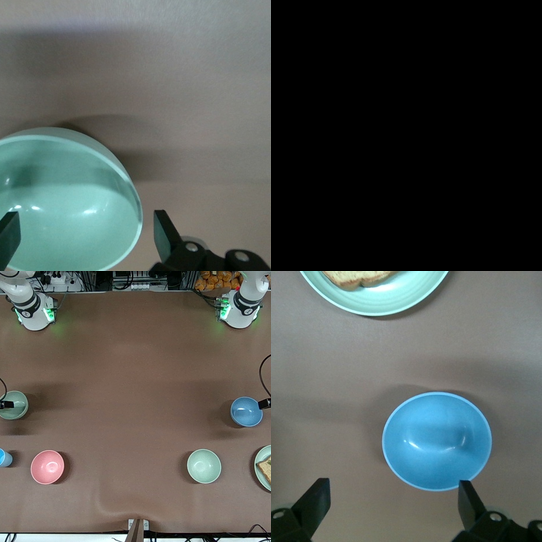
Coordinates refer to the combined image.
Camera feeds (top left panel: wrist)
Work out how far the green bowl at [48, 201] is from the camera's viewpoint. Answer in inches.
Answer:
8.5 inches
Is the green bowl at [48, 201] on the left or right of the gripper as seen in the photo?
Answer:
left
